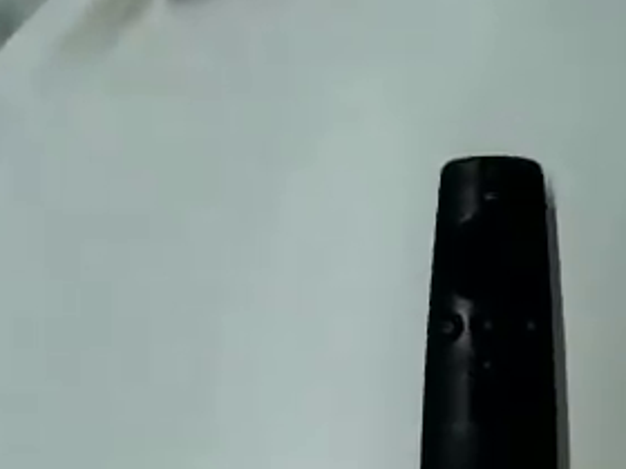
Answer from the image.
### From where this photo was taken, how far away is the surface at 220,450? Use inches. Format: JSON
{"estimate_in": 5.9}

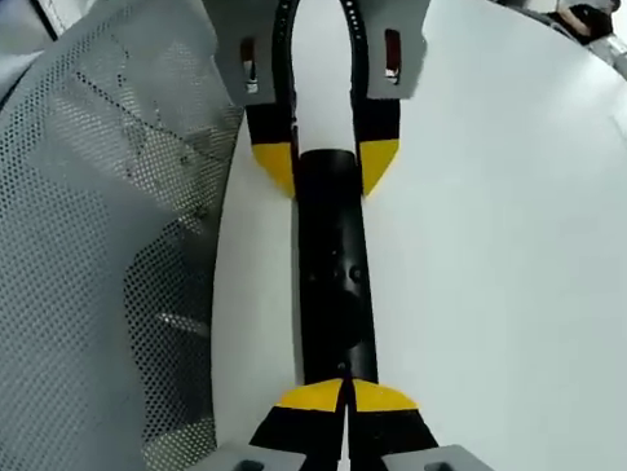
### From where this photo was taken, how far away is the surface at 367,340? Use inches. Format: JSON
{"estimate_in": 5.1}

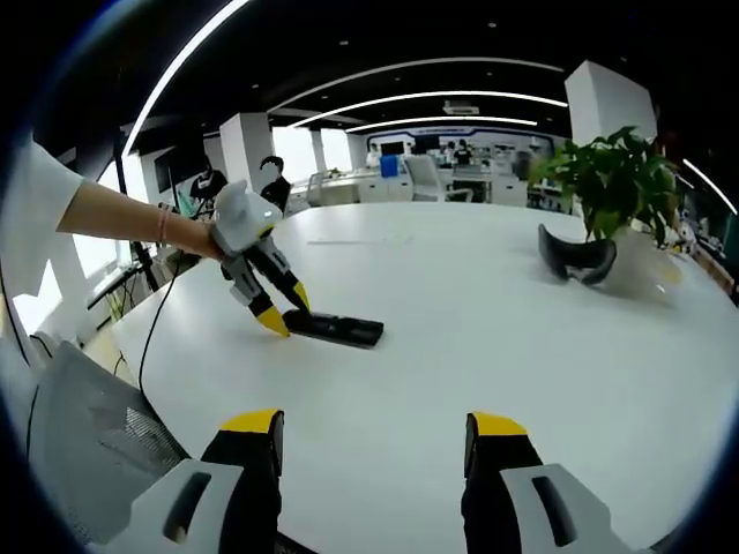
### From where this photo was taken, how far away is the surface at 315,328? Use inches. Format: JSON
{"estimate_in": 12.0}

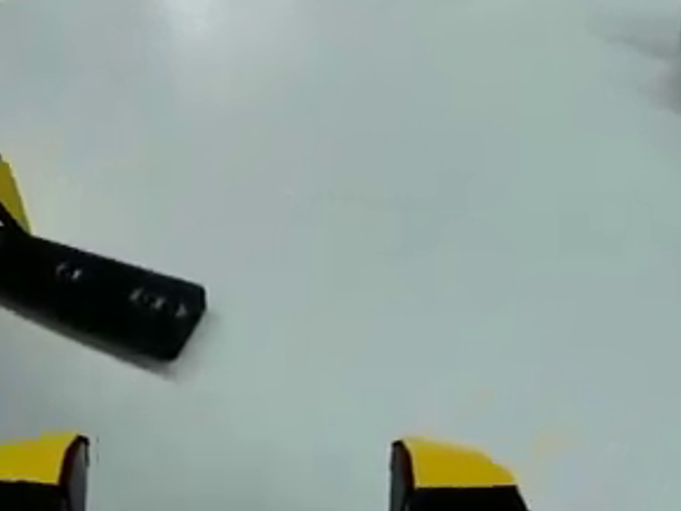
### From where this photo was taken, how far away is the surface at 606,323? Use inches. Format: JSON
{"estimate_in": 8.1}

